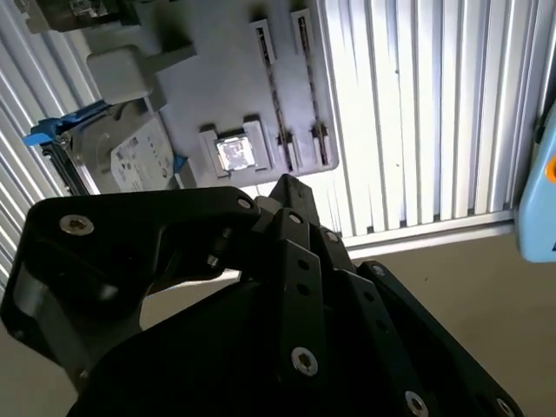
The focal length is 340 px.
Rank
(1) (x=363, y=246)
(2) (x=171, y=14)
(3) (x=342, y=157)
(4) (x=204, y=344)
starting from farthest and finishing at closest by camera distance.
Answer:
(1) (x=363, y=246) → (3) (x=342, y=157) → (2) (x=171, y=14) → (4) (x=204, y=344)

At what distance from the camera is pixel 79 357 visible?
0.216 ft

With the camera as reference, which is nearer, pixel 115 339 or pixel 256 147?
pixel 115 339

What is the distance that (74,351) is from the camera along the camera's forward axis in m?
0.067

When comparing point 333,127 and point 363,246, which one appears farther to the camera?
point 363,246

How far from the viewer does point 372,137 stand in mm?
362

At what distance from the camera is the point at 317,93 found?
13.12 inches

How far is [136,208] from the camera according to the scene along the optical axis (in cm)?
8.7

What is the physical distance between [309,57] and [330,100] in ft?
0.148

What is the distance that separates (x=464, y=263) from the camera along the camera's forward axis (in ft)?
1.491

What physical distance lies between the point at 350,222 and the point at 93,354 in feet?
1.228

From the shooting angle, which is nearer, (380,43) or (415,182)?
(380,43)

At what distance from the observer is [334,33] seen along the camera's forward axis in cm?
31.2

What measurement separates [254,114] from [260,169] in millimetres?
60

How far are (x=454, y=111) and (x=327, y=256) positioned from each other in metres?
0.306

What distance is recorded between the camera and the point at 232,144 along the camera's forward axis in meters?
0.351

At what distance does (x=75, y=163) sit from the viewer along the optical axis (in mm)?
220

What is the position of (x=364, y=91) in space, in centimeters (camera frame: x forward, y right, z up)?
(33.8, 8.6, 11.5)

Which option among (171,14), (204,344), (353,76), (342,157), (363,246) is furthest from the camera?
(363,246)

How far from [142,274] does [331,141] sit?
0.307 meters

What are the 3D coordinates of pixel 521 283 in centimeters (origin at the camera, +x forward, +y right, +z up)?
(46.8, 33.6, -10.4)

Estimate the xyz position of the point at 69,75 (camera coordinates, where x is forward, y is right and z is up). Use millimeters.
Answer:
(338, -206, 132)

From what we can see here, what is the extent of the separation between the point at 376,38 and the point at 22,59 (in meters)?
0.340
